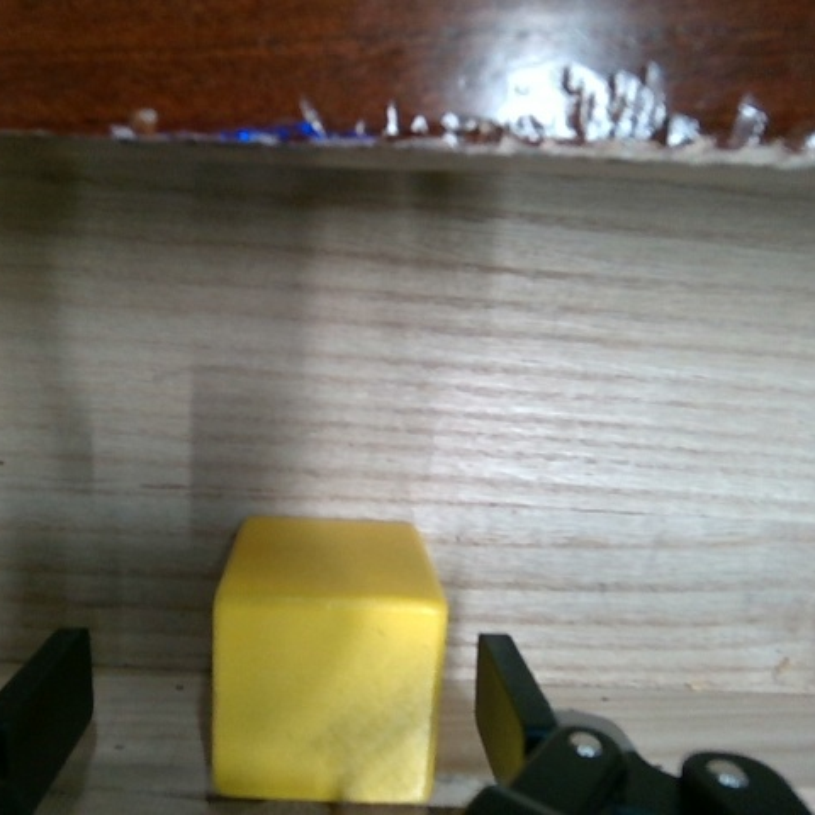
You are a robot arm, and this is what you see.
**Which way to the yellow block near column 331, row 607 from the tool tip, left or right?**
Right

